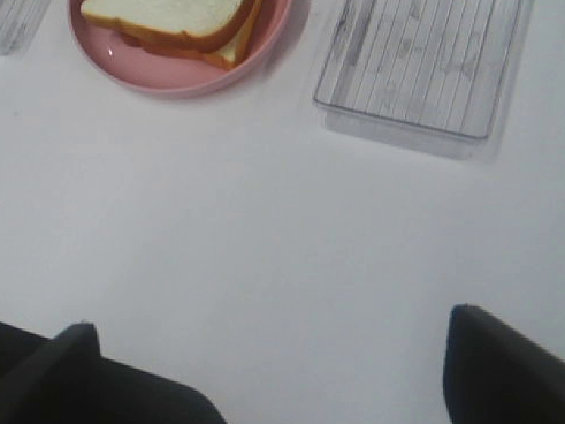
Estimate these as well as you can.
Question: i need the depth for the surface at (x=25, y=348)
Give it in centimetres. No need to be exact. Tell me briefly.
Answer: The range from the camera to the surface at (x=25, y=348) is 45 centimetres.

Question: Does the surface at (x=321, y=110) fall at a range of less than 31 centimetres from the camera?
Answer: no

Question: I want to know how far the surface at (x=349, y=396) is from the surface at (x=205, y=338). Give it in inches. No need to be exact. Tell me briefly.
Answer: Straight-line distance, the surface at (x=349, y=396) to the surface at (x=205, y=338): 4 inches.

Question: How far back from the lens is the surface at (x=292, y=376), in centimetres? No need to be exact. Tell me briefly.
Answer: The camera sees the surface at (x=292, y=376) at a depth of 42 centimetres.

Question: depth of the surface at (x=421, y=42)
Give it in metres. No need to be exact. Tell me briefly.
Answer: The surface at (x=421, y=42) sits 0.50 metres from the camera.

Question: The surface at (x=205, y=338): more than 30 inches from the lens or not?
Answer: no

